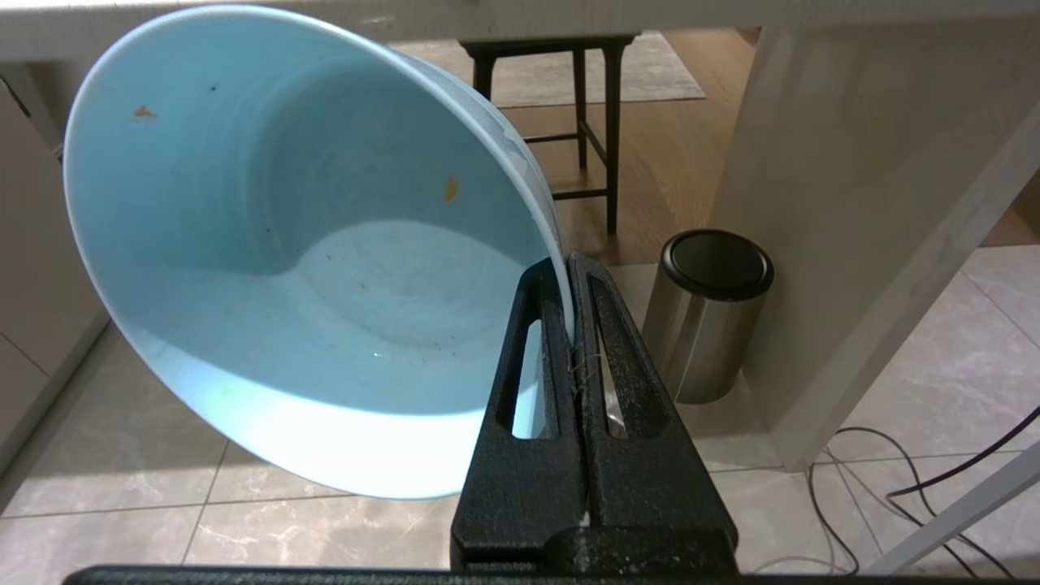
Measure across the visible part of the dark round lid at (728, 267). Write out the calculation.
True size ≈ 20.2 cm
Endpoints: (664, 248), (771, 281)
Size in the image = sqrt((771 - 664)^2 + (281 - 248)^2) = 112 px
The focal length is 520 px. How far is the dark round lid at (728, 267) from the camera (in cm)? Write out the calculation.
Distance = focal length * true size / size in the image = 520 * 20.2 / 112 = 93.8 cm
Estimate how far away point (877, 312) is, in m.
0.736
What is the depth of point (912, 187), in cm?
65.7
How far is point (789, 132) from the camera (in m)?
0.916
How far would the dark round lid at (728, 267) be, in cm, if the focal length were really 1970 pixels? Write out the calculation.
Distance = focal length * true size / size in the image = 1970 * 20.2 / 112 = 355.3 cm
